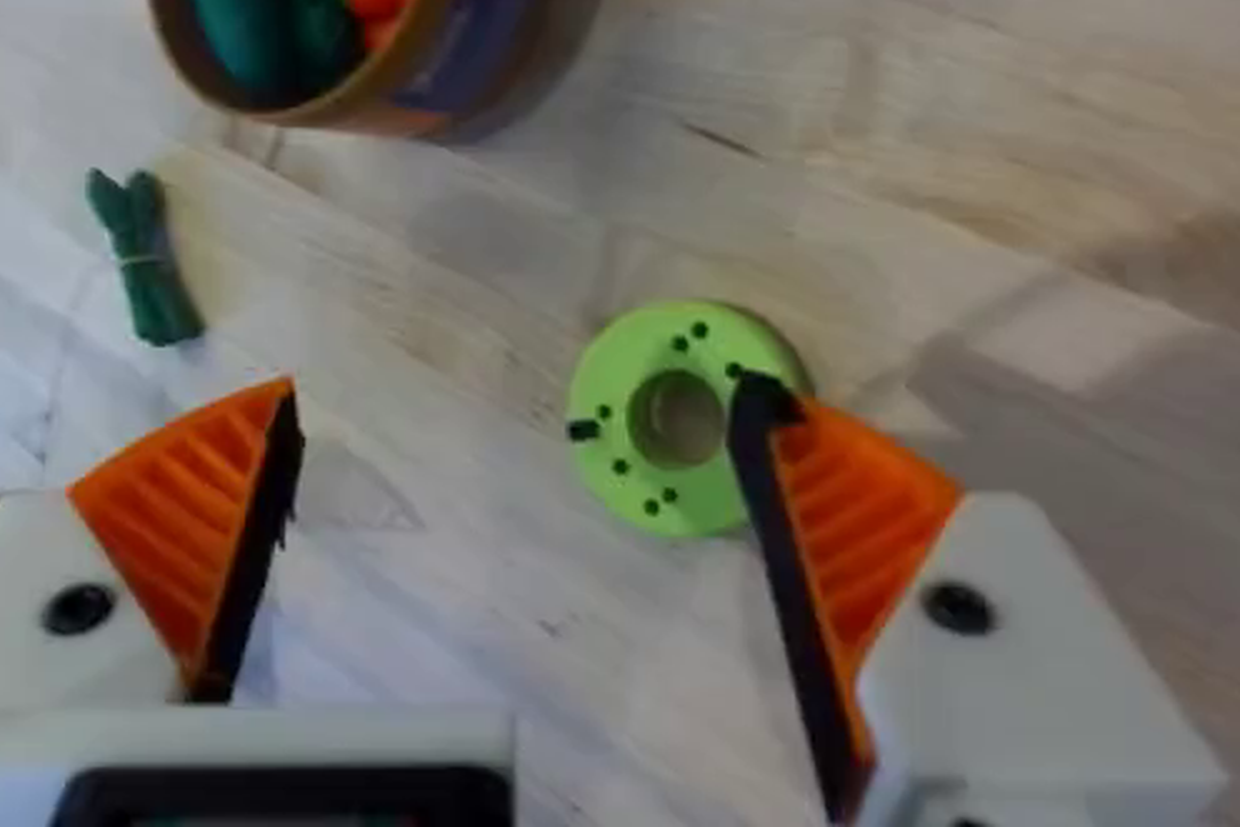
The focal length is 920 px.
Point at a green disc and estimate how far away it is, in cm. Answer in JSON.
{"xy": [666, 361], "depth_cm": 33.6}
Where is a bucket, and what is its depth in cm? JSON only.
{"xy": [438, 73], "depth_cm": 33.2}
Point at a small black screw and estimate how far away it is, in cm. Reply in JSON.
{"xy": [961, 610], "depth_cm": 15.8}
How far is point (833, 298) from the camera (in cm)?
32.4
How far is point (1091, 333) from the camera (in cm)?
28.6
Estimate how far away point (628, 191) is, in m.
0.362
